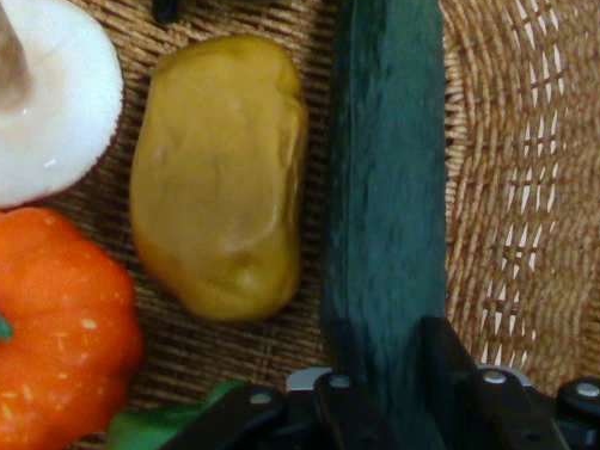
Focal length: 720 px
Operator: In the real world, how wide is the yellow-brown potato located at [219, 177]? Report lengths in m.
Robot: 0.052 m
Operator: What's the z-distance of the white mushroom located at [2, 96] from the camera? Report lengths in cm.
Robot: 22.2 cm
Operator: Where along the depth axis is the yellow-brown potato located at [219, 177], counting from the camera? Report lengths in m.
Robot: 0.217 m
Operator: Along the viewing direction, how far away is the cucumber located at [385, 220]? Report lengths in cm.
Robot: 21.0 cm
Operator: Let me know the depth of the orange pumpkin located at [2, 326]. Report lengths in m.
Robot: 0.188 m
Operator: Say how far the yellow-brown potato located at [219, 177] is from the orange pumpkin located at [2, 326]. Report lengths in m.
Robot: 0.075 m
